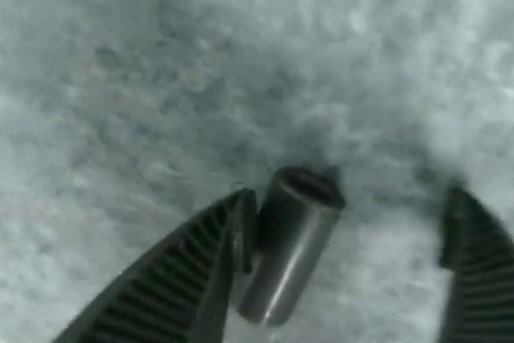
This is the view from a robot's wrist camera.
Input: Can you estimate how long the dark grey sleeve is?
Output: around 3.7 cm
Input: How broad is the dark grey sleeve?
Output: around 1.6 cm
